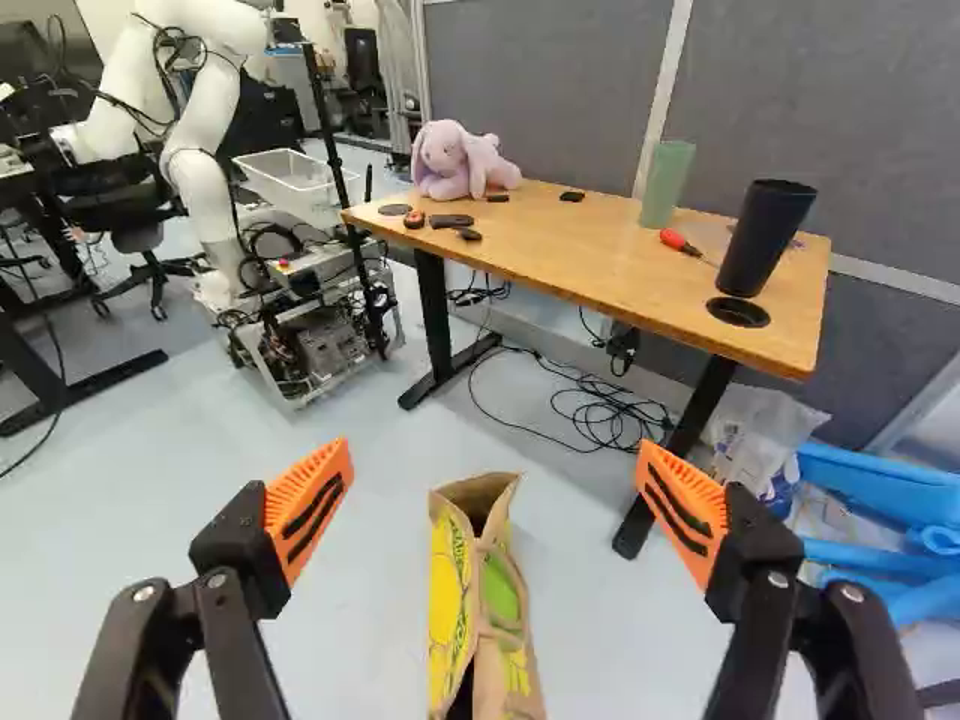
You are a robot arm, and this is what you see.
Which is closer: the pink plush rabbit near (458, 162), the black cup near (767, 236)? Between the pink plush rabbit near (458, 162) and the black cup near (767, 236), the one that comes first in depth is the black cup.
Does the green cup near (666, 185) measure less than 13 centimetres from side to side? yes
Camera distance of the wooden table near (602, 254)? From the lens, the wooden table near (602, 254) is about 73.0 centimetres away.
